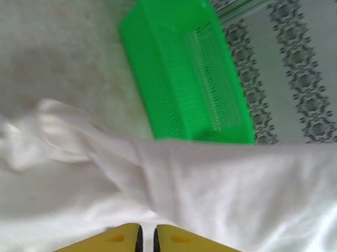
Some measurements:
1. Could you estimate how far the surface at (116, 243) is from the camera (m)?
0.074
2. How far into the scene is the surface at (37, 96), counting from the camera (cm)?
37.9
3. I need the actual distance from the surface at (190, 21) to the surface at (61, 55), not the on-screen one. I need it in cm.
35.1
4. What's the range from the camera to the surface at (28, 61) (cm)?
38.1
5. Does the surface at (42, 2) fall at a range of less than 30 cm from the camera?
no
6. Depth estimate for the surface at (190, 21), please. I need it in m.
0.671
